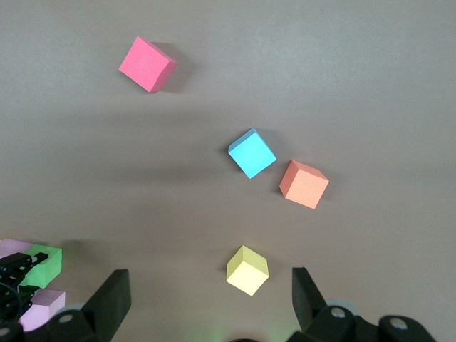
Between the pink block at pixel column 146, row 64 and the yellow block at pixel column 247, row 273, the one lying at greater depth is the yellow block.
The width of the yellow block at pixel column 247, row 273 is 8.2 cm.
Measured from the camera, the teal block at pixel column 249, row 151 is 47.0 cm away.
